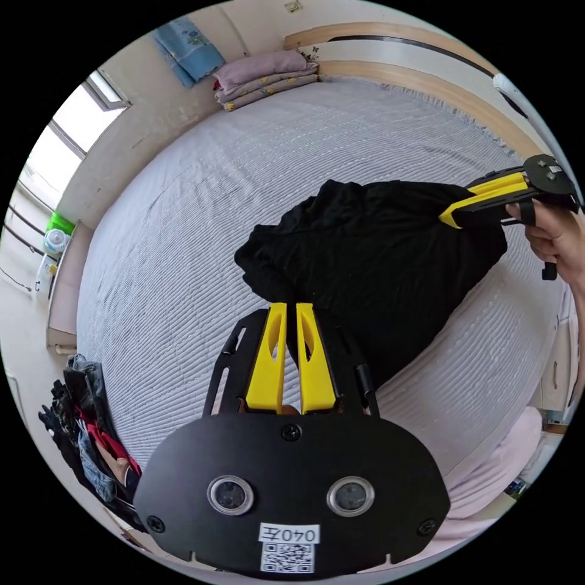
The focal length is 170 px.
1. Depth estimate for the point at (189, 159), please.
Its depth is about 56.1 cm.
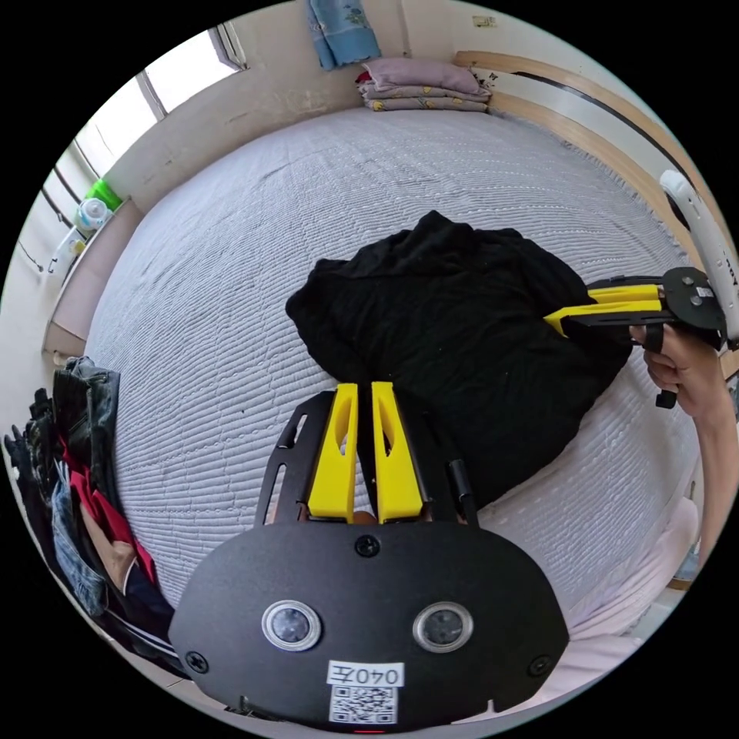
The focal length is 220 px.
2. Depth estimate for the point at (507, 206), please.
Its depth is about 28.0 cm.
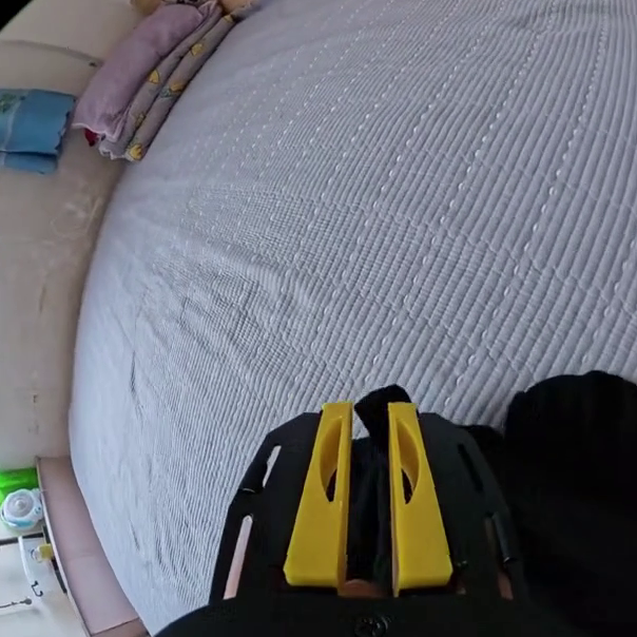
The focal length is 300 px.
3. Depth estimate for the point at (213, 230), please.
Its depth is about 50.3 cm.
